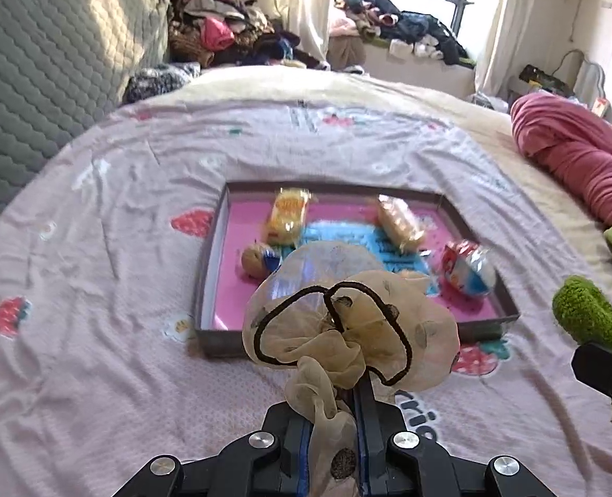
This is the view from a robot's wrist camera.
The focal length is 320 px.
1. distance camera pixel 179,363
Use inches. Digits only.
9
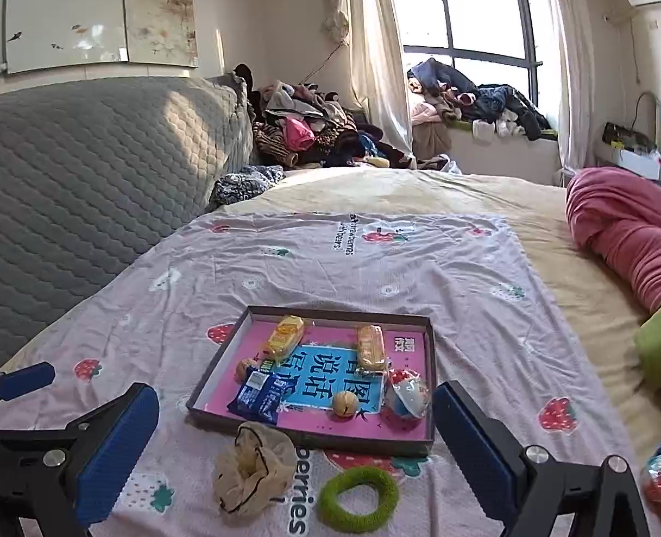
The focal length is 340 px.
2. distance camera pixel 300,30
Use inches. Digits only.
89
